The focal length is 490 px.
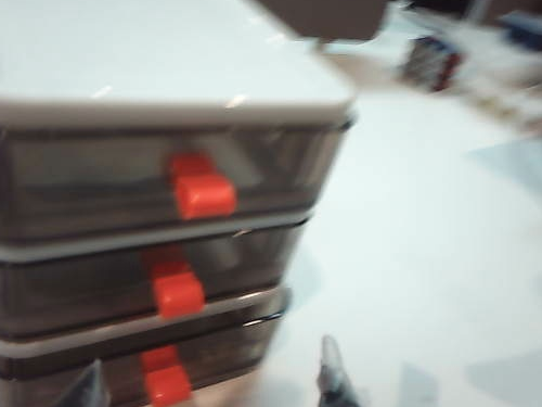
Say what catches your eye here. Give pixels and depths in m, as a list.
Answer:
- drawer (142, 194): 0.165 m

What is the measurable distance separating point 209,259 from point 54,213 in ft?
0.235

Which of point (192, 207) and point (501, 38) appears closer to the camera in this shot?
point (192, 207)

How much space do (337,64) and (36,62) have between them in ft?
1.903

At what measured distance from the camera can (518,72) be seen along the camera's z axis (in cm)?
66.7

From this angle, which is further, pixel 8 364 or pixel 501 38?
pixel 501 38

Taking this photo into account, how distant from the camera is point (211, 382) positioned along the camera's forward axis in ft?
0.818

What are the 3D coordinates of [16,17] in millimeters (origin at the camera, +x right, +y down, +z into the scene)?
(-83, -60, 157)

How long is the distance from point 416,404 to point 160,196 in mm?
189

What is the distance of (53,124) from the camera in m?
0.133

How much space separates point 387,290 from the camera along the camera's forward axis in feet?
1.107

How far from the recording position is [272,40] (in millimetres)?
202

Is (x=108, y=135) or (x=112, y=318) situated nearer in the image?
(x=108, y=135)

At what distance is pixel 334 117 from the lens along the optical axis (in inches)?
7.21

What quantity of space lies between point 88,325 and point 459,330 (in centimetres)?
23.6

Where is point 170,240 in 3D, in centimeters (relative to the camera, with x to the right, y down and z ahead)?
(-3.8, 1.4, 18.6)

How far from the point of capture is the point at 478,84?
0.704 m

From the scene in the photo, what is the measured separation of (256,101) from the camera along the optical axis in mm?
160
